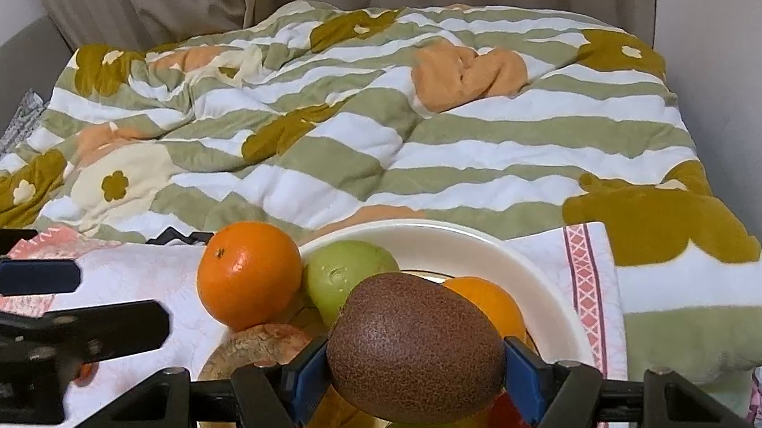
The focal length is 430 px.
If every pixel's x is replaced by image width minus x, does the brown egg-shaped kiwi then sit to the left or right of the large round orange near (249, 272)?
Left

In a horizontally flipped copy of this photo, is the brown egg-shaped kiwi to the left or right of the large round orange near (249, 272)?
Left

If a sonar at the camera pinged, whose echo would come back first, the large round orange near (249, 272) or the brown egg-shaped kiwi?
The brown egg-shaped kiwi

